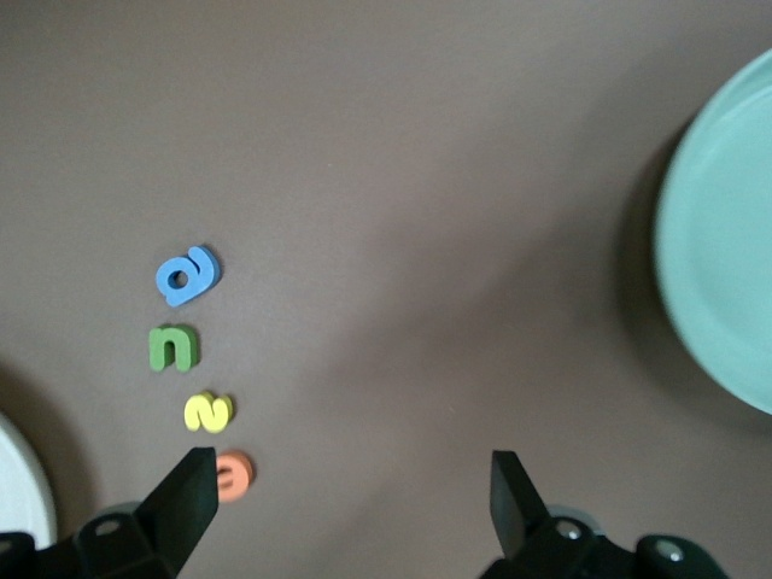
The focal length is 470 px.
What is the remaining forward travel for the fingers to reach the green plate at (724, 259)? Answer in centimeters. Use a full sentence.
For the fingertips to be even with the green plate at (724, 259), the arm must advance 8.9 centimeters.

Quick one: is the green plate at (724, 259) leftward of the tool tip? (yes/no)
No.

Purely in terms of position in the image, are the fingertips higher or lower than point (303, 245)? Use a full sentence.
The fingertips are lower in the image.

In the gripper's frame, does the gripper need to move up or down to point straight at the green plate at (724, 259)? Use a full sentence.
In gripper coordinates, pointing straight at the green plate at (724, 259) requires the gripper to move up.

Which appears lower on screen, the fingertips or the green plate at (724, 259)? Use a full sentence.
The fingertips are lower in the 2D image.

